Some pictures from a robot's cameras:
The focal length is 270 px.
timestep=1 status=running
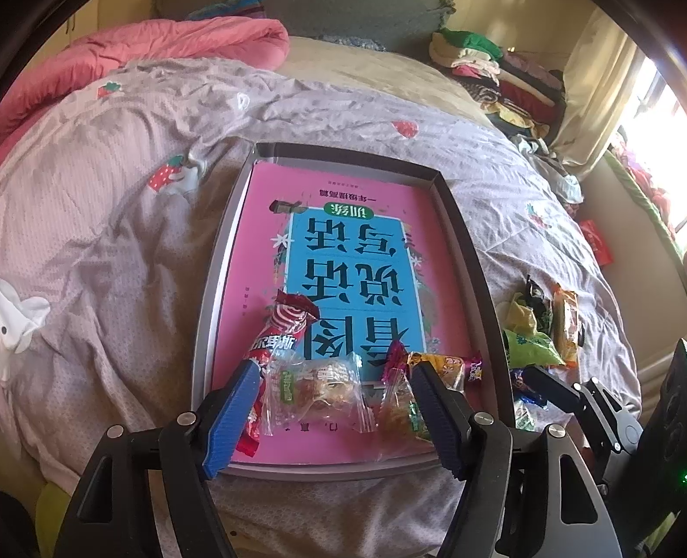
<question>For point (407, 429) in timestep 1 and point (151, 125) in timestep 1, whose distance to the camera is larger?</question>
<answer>point (151, 125) in timestep 1</answer>
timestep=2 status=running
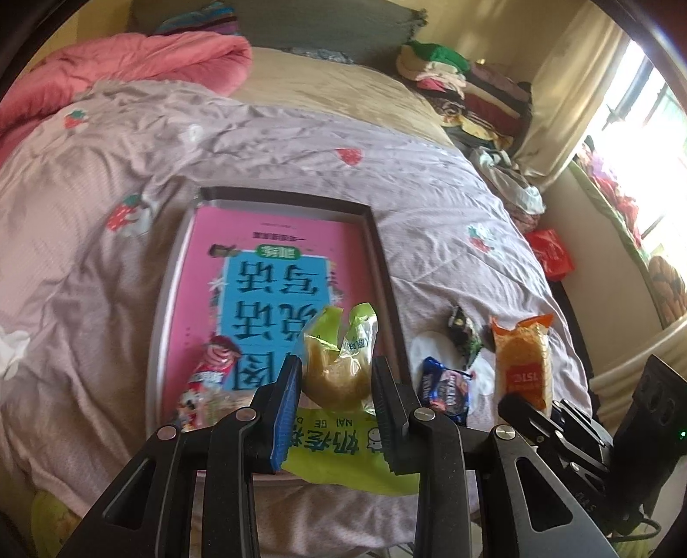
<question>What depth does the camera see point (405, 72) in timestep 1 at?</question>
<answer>around 34.4 inches</answer>
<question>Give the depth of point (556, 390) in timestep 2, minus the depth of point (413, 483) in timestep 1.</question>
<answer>6.7 inches</answer>
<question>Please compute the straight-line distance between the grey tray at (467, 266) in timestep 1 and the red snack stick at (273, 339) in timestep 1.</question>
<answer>around 7.6 inches</answer>
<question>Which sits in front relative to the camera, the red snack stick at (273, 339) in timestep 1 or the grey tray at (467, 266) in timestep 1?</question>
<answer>the red snack stick</answer>
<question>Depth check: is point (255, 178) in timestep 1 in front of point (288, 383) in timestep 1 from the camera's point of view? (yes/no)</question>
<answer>no</answer>
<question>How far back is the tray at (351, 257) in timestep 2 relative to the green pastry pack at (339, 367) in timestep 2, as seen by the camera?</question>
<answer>around 8.6 inches</answer>
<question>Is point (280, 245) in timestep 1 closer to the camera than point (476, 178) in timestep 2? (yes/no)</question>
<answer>yes</answer>
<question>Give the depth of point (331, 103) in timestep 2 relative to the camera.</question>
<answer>around 27.9 inches</answer>
